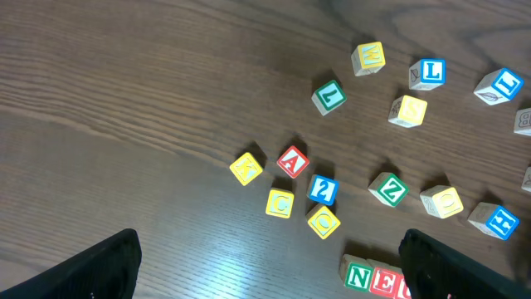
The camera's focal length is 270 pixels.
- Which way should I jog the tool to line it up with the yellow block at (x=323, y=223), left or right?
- right
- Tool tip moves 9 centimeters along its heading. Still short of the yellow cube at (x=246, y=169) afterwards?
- yes
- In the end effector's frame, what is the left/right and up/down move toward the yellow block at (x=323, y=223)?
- 3 inches right, then 6 inches down
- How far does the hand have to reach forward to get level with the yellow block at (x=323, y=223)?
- approx. 7 inches
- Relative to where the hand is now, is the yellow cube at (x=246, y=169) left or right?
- left
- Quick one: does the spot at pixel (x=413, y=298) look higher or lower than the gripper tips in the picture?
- lower
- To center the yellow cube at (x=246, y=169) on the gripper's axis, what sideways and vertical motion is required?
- 1 inch left, then 4 inches down
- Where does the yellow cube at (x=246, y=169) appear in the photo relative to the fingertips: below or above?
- above
